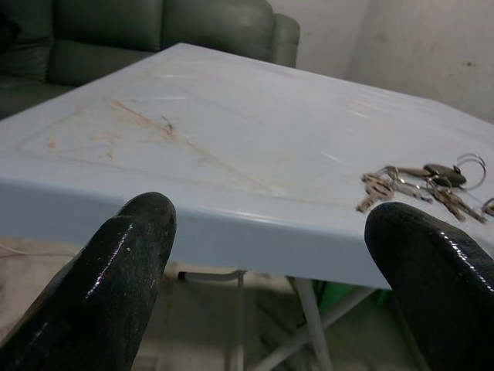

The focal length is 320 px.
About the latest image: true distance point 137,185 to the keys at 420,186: 24 centimetres.
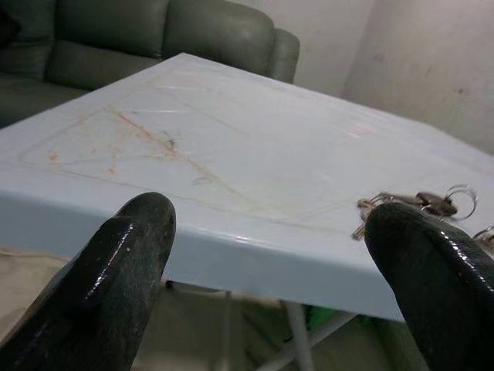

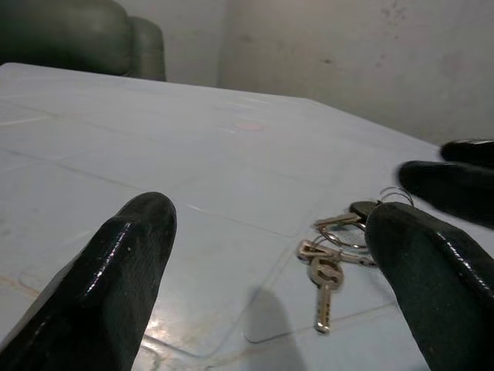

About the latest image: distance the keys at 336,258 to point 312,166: 19 centimetres.
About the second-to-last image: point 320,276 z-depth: 21 centimetres.
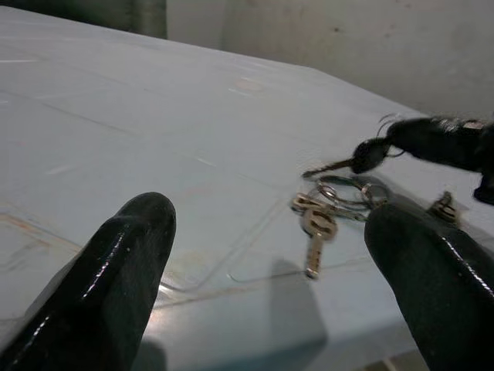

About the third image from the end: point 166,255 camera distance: 9 centimetres.
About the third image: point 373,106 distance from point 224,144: 67 centimetres.
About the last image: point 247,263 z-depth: 15 centimetres.
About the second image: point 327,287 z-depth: 21 centimetres.
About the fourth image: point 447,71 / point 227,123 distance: 78 centimetres.
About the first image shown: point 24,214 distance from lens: 19 centimetres.
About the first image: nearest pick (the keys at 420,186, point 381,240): Point 381,240.
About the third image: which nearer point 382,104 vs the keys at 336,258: The keys at 336,258.
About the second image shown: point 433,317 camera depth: 7 centimetres.
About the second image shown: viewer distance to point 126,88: 43 centimetres.
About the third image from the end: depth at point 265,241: 20 centimetres.
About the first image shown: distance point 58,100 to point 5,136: 10 centimetres.
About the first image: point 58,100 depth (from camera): 30 centimetres.
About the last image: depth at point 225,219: 17 centimetres.
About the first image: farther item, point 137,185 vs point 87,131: Point 87,131.
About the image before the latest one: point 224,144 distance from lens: 40 centimetres.
